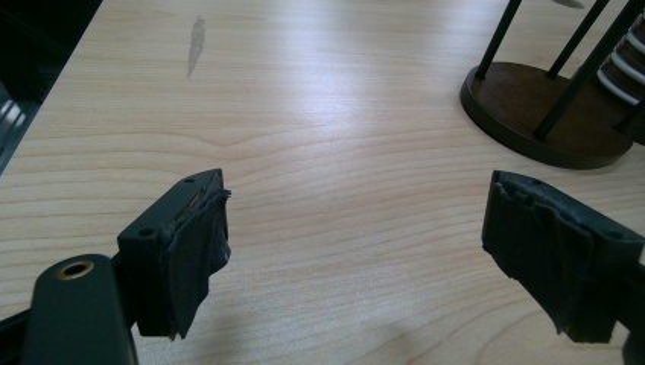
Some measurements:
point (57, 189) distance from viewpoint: 14 cm.
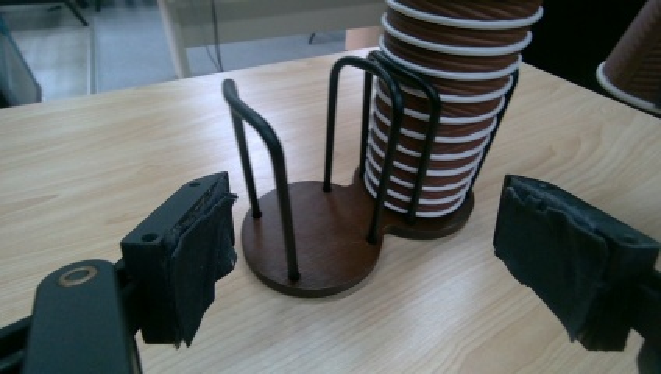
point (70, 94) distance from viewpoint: 173 cm.
